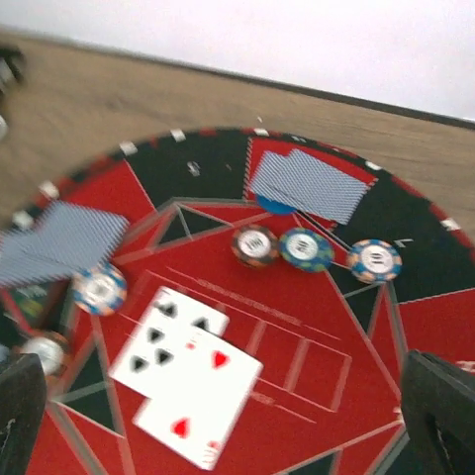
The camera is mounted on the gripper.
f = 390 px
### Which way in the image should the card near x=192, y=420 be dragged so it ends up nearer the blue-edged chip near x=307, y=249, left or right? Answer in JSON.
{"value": "right"}

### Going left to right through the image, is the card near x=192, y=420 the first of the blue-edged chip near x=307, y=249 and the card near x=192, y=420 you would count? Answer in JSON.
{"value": "yes"}

